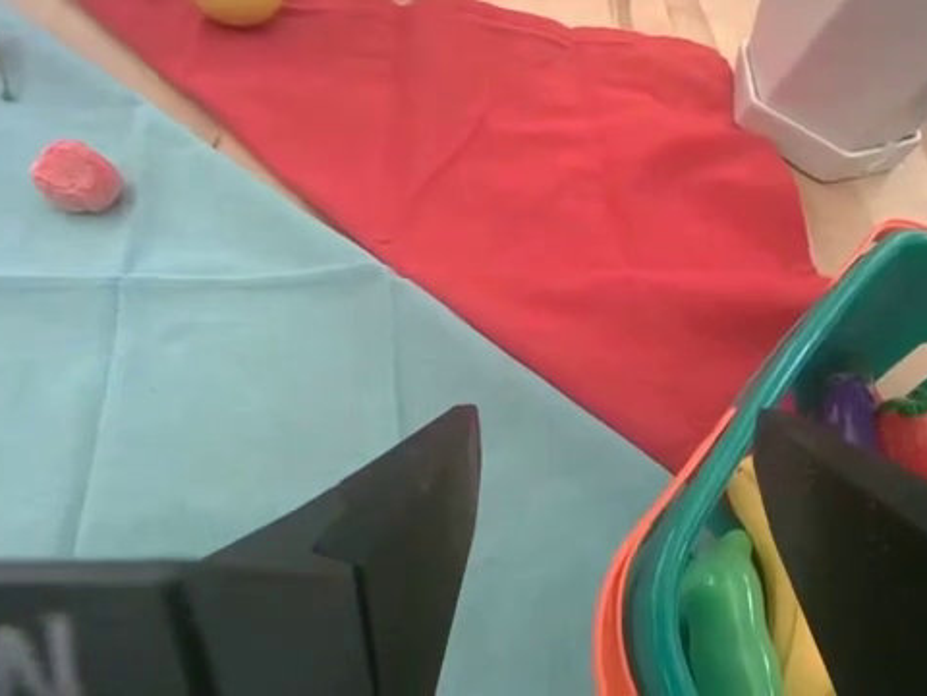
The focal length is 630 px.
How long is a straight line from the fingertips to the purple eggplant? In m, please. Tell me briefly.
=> The gap is 0.195 m.
